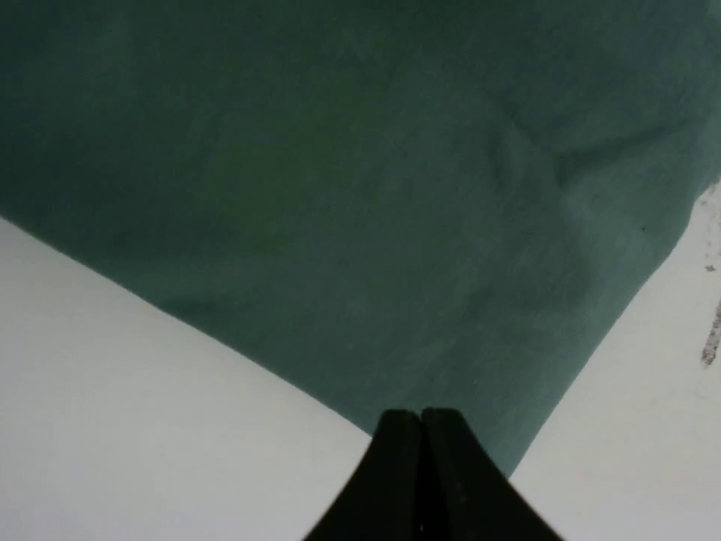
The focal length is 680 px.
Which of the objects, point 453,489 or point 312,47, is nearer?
point 453,489

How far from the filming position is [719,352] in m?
0.221

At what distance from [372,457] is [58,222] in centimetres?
18.9

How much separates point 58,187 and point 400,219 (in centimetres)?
11.7

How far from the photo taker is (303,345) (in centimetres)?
24.8

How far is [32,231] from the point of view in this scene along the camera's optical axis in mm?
251

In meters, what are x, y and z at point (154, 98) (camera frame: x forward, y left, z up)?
(0.226, 0.066, 0.056)

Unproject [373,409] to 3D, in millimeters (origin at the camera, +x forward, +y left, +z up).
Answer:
(247, -5, -50)

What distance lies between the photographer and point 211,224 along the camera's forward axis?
238 mm

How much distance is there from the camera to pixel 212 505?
26.7 cm

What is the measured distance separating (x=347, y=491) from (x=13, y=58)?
201mm

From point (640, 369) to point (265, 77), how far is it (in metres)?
0.158

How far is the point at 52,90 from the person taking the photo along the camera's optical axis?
0.227 m

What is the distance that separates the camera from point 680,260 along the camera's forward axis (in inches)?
8.61

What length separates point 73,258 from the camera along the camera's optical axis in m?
0.250

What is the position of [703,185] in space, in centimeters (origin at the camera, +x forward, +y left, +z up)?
(21.3, -10.9, 2.7)

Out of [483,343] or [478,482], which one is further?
[483,343]

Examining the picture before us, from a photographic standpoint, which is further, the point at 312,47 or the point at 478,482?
the point at 312,47

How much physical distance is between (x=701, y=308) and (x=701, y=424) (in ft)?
0.134

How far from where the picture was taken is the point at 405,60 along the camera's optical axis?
22.3 cm

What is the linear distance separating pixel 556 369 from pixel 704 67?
10.7cm
